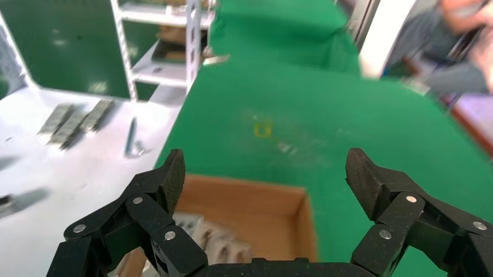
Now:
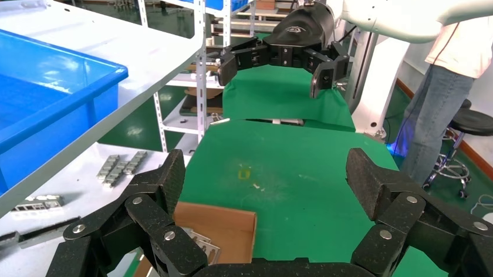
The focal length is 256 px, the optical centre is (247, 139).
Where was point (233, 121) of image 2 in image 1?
[232, 61]
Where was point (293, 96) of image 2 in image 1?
[296, 38]
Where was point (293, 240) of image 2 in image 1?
[357, 226]
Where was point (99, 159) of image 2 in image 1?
[43, 109]
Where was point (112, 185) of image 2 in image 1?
[64, 146]
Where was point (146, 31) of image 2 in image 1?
out of view
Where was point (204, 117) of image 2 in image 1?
[197, 49]
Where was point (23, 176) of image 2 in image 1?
out of view
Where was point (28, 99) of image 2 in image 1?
out of view
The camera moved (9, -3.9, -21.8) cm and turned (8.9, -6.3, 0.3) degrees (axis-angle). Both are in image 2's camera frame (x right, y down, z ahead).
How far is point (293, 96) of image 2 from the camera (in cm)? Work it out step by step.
In image 1: (296, 38)
Lens distortion: small
Without the rotation = (296, 38) rotated by (-8.9, 6.3, -0.3) degrees = (322, 79)
Parallax in x = 322 - 293 = 29 px
Pixels from centre = 322 - 247 = 75 px
Depth = (focal length * move right - pixels from centre * move ahead) / parallax = (256 * 9 - 75 * (-21.8)) / 29 = (2304 - (-1635)) / 29 = 3939 / 29 = 135.8 cm
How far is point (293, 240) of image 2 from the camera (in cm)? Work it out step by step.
In image 1: (357, 226)
Lens distortion: small
Without the rotation = (357, 226) rotated by (-8.9, 6.3, -0.3) degrees = (402, 279)
Parallax in x = 402 - 293 = 109 px
Pixels from centre = 402 - 247 = 155 px
Depth = (focal length * move right - pixels from centre * move ahead) / parallax = (256 * 9 - 155 * (-21.8)) / 109 = (2304 - (-3379)) / 109 = 5683 / 109 = 52.1 cm
